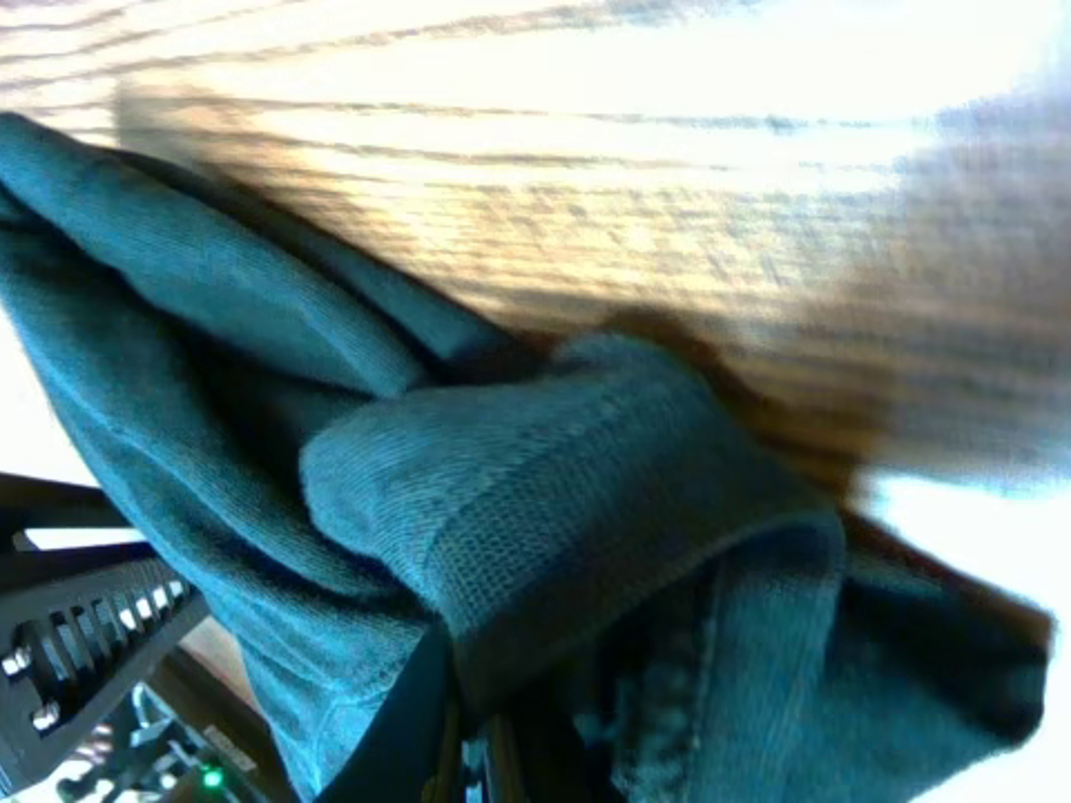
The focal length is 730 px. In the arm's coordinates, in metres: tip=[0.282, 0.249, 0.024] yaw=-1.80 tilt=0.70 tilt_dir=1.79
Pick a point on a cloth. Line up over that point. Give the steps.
Cloth: pixel (391, 471)
Spot straight below the gripper: (600, 508)
Gap right in the picture ≈ -0.017 m
Gap up in the picture ≈ 0.021 m
Picture right, in the arm's axes = (cos(yaw), sin(yaw)) = (cos(-1.80), sin(-1.80)) = (-0.227, -0.974)
Picture up, in the arm's axes = (-sin(yaw), cos(yaw)) = (0.974, -0.227)
Move = gap right × picture right + gap up × picture up = -0.017 × (-0.227, -0.974) + 0.021 × (0.974, -0.227) = (0.024, 0.012) m
Target = tip + move = (0.282, 0.249) + (0.024, 0.012) = (0.306, 0.261) m
Length of the move = √(0.024² + 0.012²) = 0.027 m
Lined up before the move (within 0.02 m)? 0.027 ≥ 0.02, so no
